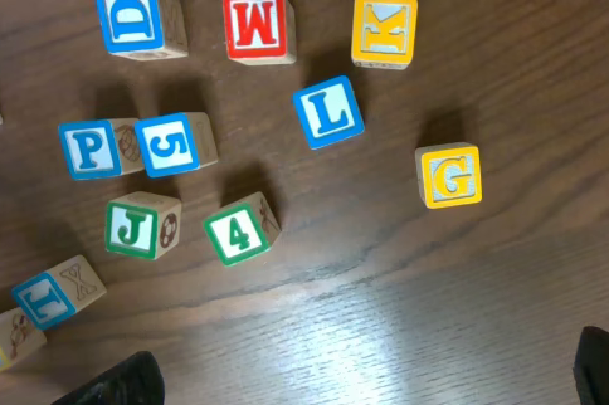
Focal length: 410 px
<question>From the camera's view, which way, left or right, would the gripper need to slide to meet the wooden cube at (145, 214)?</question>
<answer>Left</answer>
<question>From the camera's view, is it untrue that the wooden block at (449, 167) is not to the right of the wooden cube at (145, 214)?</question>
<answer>Yes</answer>
